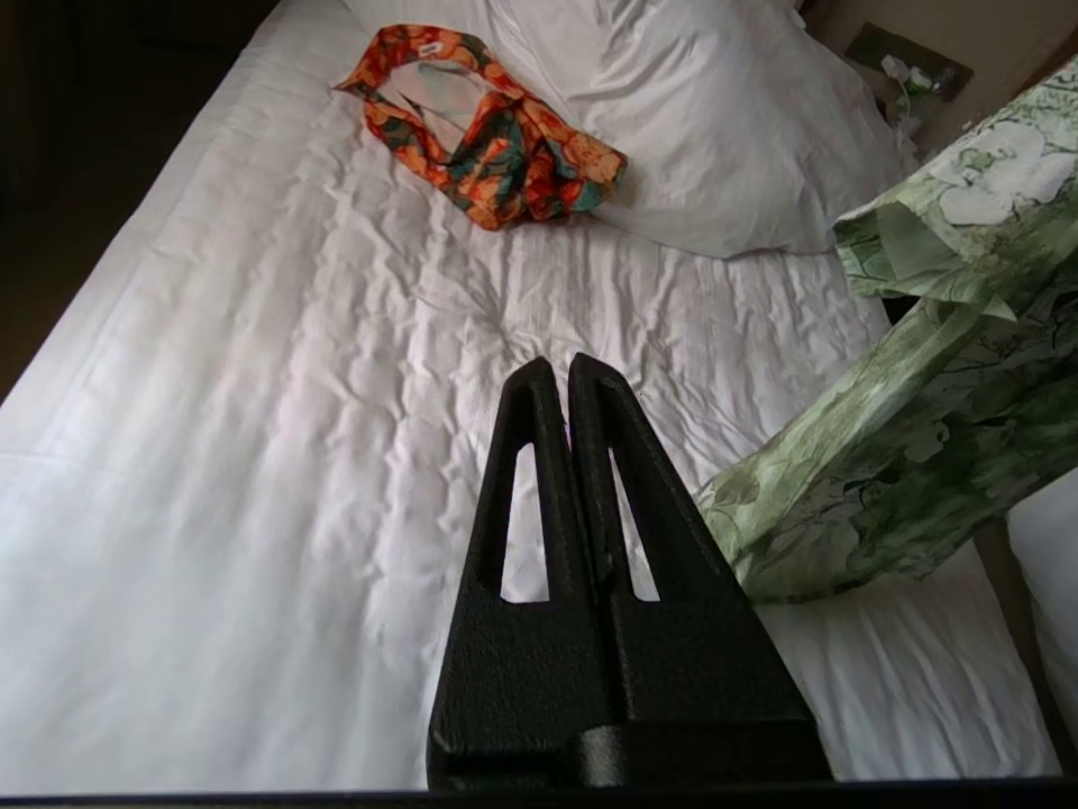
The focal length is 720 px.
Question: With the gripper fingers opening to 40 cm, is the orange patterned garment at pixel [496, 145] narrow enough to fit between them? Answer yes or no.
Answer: yes

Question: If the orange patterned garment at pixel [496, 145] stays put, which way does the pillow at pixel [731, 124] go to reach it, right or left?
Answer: left

